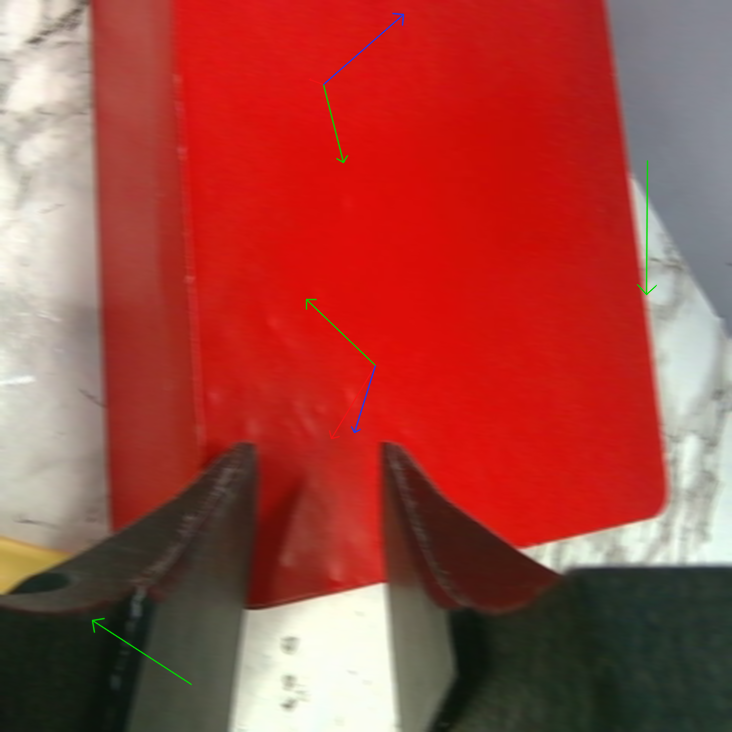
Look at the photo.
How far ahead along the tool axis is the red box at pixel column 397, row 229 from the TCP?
About 75 mm, forward only.

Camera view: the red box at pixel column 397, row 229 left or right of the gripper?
Pretty sure it's right.

